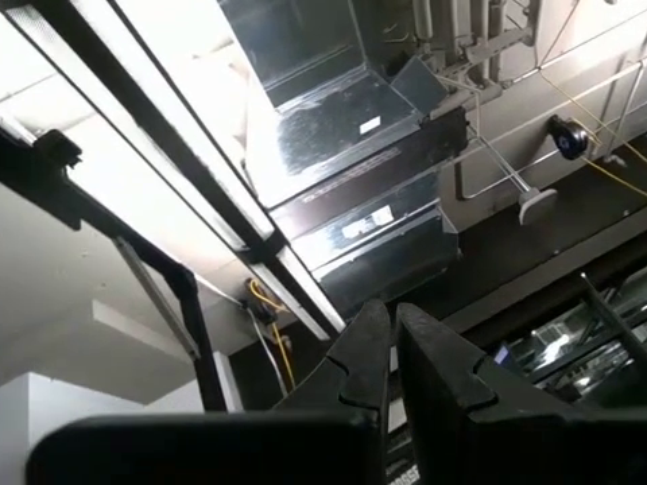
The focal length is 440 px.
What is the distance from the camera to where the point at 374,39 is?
1825mm

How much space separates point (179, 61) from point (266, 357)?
244.1 centimetres

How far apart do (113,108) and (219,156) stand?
1.222 ft

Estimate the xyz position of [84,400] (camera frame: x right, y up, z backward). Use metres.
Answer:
(-1.753, -1.166, -3.338)

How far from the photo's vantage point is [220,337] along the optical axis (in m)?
3.639

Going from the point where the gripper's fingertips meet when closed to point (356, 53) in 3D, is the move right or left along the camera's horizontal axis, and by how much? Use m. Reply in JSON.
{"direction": "right", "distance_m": 0.122}

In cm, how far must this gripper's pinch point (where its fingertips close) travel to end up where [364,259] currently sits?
304.7

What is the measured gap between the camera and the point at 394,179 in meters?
2.602

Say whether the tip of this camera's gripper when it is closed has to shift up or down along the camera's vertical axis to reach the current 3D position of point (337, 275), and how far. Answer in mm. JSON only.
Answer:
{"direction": "down", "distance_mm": 219}

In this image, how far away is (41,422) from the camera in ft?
9.684

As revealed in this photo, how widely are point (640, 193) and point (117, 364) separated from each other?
14.658 ft

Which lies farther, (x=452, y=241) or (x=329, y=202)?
(x=452, y=241)

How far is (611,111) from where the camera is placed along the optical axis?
11.316 ft

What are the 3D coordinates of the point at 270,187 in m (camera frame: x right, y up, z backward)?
(-0.275, 0.289, -2.344)

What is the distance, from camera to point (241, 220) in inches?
69.21

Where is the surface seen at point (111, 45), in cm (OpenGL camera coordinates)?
(-50.2, 46.9, -107.5)

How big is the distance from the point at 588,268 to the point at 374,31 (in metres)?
2.694

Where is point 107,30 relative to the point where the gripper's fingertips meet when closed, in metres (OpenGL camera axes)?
(-0.521, 0.514, -0.947)

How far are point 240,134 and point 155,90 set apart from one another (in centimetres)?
113.5

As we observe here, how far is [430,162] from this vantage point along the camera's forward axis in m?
2.594

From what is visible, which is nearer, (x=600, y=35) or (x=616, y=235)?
(x=600, y=35)

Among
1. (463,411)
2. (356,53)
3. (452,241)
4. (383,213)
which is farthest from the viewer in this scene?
(452,241)

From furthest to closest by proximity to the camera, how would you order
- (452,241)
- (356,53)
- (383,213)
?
1. (452,241)
2. (383,213)
3. (356,53)

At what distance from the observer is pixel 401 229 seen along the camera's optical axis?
3005mm

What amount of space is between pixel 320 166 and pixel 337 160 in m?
0.100

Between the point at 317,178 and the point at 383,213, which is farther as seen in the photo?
the point at 383,213

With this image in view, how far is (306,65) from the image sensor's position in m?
1.776
